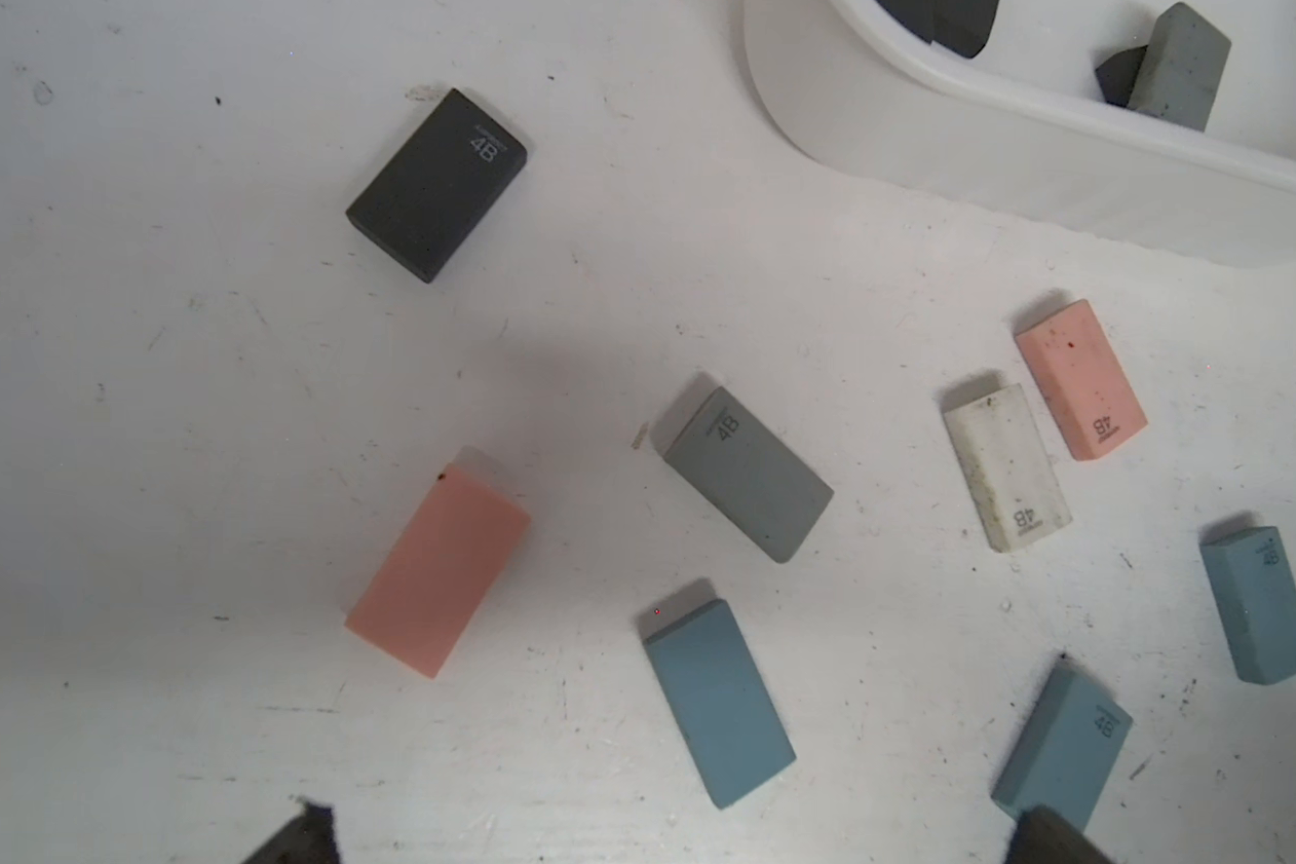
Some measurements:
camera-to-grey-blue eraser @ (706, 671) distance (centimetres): 18
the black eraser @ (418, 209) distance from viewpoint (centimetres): 18
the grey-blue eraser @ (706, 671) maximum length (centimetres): 5
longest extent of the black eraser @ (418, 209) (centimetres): 4
